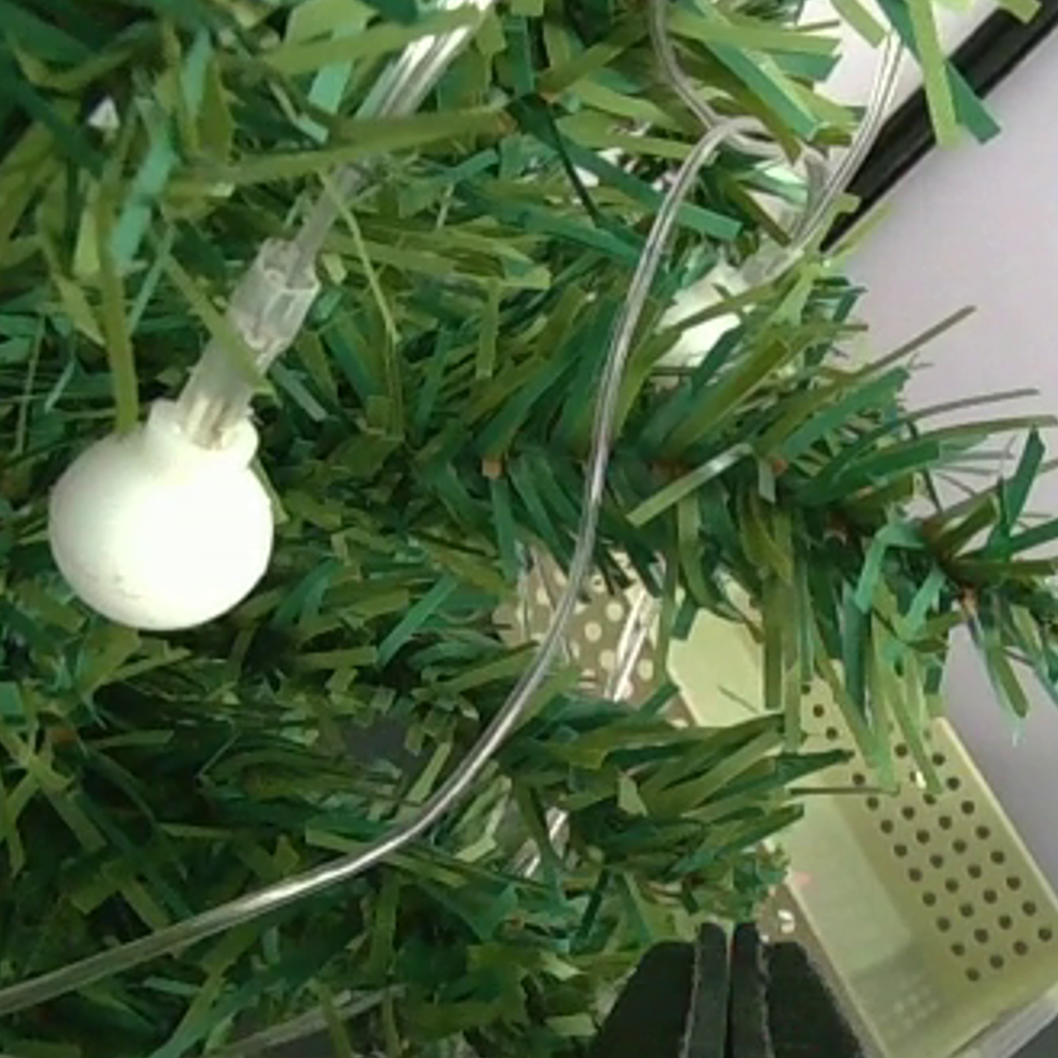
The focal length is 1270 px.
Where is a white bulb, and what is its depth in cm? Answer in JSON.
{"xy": [162, 522], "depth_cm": 8.8}
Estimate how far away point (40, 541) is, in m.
0.103
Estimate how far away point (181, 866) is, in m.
0.120
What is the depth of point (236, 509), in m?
0.092
